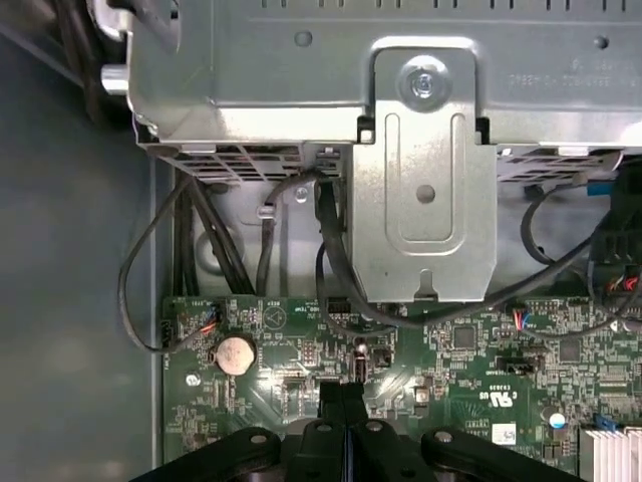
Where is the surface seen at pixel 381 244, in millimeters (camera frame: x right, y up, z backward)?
(21, 0, -132)

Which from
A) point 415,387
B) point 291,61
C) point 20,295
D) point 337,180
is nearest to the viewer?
point 20,295

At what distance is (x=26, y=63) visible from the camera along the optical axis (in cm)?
11.3

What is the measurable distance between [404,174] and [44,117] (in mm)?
115

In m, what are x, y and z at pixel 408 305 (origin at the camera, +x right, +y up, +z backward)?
(0.048, -0.032, -0.213)

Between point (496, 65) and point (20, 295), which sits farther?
point (496, 65)

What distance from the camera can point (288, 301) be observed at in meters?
0.214

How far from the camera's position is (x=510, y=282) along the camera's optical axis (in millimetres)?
228

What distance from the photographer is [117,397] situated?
17.0cm

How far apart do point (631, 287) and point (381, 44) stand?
185mm

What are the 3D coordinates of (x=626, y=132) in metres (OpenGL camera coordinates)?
(0.106, 0.039, -0.136)

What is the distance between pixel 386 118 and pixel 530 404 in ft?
0.586

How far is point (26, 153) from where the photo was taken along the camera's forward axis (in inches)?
4.46

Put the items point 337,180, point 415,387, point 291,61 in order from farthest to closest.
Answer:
point 415,387, point 337,180, point 291,61

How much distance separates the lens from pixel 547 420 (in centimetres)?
21.4

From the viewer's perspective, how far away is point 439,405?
0.703ft

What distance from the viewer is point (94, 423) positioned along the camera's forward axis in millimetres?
152

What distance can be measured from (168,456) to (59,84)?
186 mm

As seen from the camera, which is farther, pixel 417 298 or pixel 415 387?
pixel 415 387

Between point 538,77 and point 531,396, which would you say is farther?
point 531,396

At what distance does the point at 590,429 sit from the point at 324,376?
146mm

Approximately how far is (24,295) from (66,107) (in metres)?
0.064

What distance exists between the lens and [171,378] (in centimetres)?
21.3
